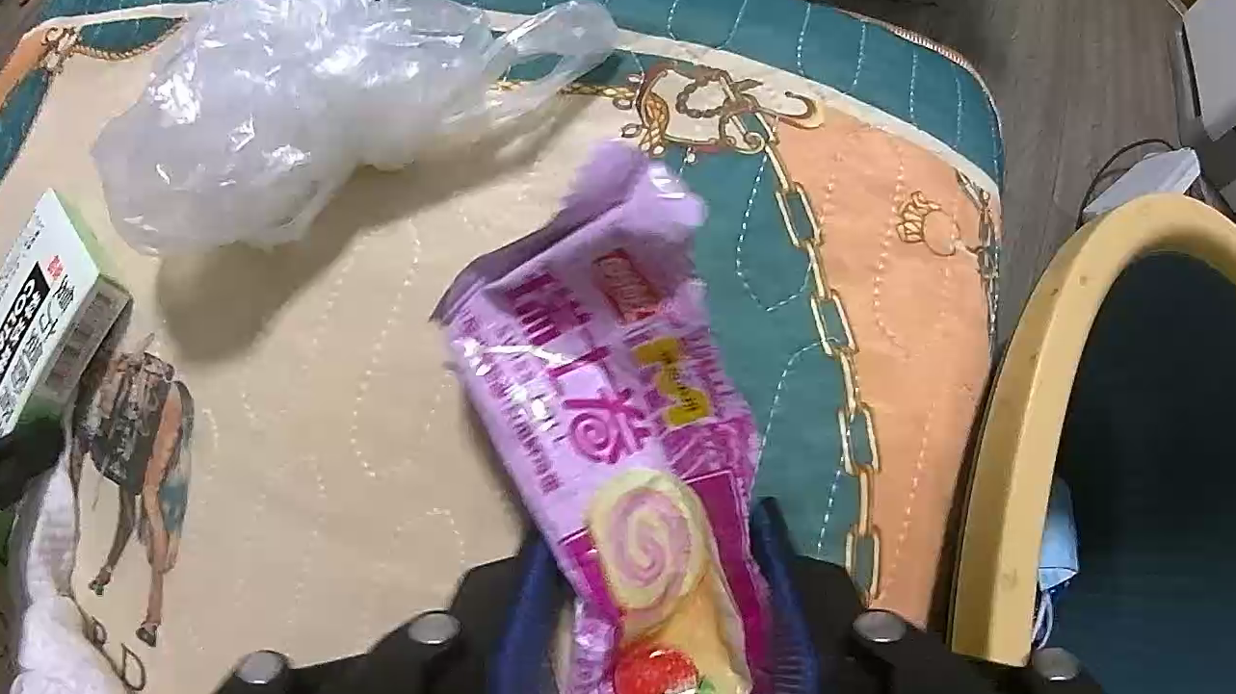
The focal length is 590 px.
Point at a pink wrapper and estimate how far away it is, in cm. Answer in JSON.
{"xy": [618, 424], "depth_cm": 10.8}
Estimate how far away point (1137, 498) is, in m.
0.253
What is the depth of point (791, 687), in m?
0.079
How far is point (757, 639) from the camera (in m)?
0.106
